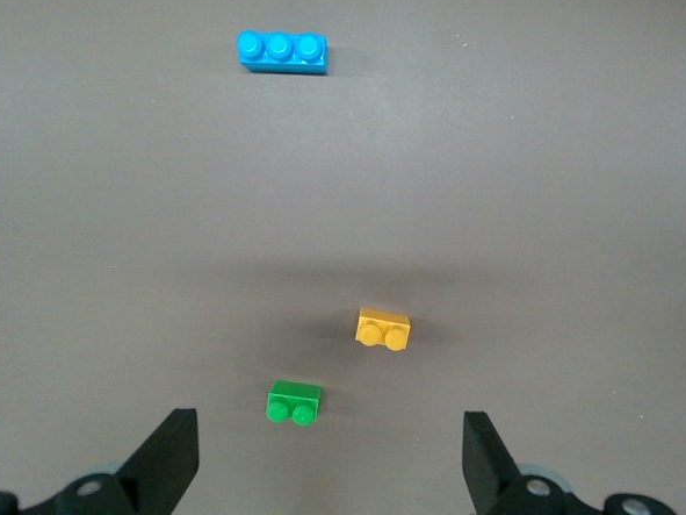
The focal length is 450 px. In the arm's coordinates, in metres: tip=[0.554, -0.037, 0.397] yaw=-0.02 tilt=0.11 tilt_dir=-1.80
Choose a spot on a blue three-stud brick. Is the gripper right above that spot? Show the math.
Blue three-stud brick: pixel (279, 52)
Going straight down, the gripper lands at: (360, 237)
Gap right in the image ~ -0.082 m
Gap up in the image ~ 0.208 m
Image right, in the arm's axes = (cos(yaw), sin(yaw)) = (cos(-0.02), sin(-0.02)) = (1.000, -0.020)
Image up, in the arm's axes = (-sin(yaw), cos(yaw)) = (0.020, 1.000)
Move = gap right * image right + gap up * image up = -0.082 * (1.000, -0.020) + 0.208 * (0.020, 1.000) = (-0.078, 0.210) m
Goal = tip + move = (0.554, -0.037) + (-0.078, 0.210) = (0.476, 0.173) m
Length of the move = sqrt((-0.078)**2 + 0.210**2) = 0.224 m
Lined up (within 0.02 m)? 0.224 >= 0.02, so no
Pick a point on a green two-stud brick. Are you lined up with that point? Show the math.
Green two-stud brick: pixel (294, 401)
Going straight down, the gripper lands at: (360, 237)
Gap right in the image ~ -0.084 m
Gap up in the image ~ -0.197 m
Image right, in the arm's axes = (cos(yaw), sin(yaw)) = (cos(-0.02), sin(-0.02)) = (1.000, -0.020)
Image up, in the arm's axes = (-sin(yaw), cos(yaw)) = (0.020, 1.000)
Move = gap right * image right + gap up * image up = -0.084 * (1.000, -0.020) + (-0.197) * (0.020, 1.000) = (-0.088, -0.195) m
Goal = tip + move = (0.554, -0.037) + (-0.088, -0.195) = (0.466, -0.232) m
Length of the move = sqrt((-0.088)**2 + (-0.195)**2) = 0.214 m
Lined up (within 0.02 m)? 0.214 >= 0.02, so no
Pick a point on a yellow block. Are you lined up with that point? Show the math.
Yellow block: pixel (378, 327)
Going straight down, the gripper lands at: (360, 237)
Gap right in the image ~ 0.021 m
Gap up in the image ~ -0.102 m
Image right, in the arm's axes = (cos(yaw), sin(yaw)) = (cos(-0.02), sin(-0.02)) = (1.000, -0.020)
Image up, in the arm's axes = (-sin(yaw), cos(yaw)) = (0.020, 1.000)
Move = gap right * image right + gap up * image up = 0.021 * (1.000, -0.020) + (-0.102) * (0.020, 1.000) = (0.019, -0.102) m
Goal = tip + move = (0.554, -0.037) + (0.019, -0.102) = (0.573, -0.139) m
Length of the move = sqrt(0.019**2 + (-0.102)**2) = 0.104 m
Lined up (within 0.02 m)? 0.104 >= 0.02, so no
